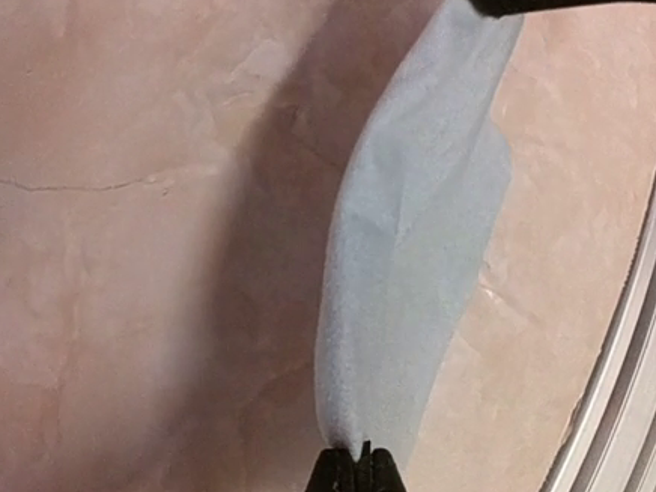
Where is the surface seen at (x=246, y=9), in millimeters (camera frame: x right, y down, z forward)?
(-25, -69, 145)

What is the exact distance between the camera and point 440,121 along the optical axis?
0.142 metres

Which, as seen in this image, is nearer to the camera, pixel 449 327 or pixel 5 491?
pixel 5 491

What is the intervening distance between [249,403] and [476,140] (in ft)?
0.337

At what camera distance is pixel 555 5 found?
98 mm

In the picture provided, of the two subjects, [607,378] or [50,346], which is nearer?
[50,346]

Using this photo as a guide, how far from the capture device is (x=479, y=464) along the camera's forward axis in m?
0.151

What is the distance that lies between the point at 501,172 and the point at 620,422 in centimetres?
10.4

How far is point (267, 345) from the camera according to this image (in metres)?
0.137

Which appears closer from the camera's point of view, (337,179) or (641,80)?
(337,179)

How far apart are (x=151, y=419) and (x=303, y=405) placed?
4.0 cm

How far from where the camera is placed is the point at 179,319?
0.429 ft

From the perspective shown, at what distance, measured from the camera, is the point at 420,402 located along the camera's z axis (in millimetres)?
147

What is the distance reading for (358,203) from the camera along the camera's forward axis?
0.446 feet

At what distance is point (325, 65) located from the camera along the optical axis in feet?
0.493

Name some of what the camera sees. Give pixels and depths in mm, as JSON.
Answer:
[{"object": "light blue cloth", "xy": [414, 236], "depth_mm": 145}]

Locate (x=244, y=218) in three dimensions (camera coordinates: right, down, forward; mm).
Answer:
(-22, -7, 138)

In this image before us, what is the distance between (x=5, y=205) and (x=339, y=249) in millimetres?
88
